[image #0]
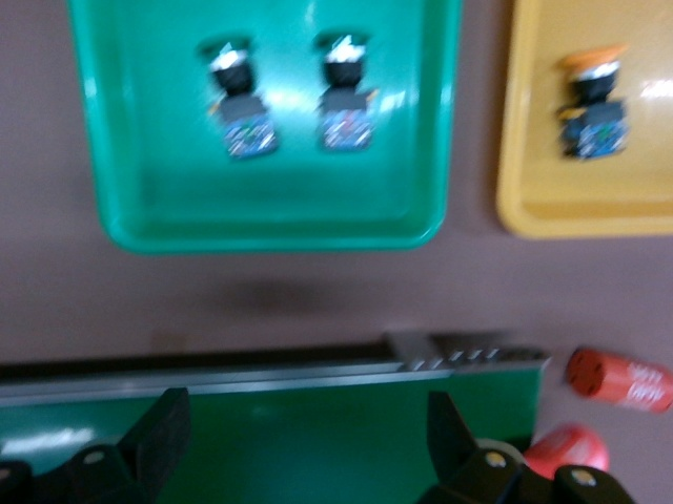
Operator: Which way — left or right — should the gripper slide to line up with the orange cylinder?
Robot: Right
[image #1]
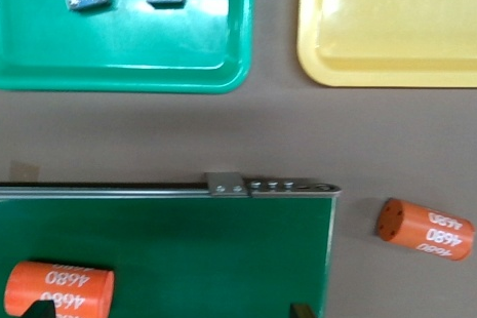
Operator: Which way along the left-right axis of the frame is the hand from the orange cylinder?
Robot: Right
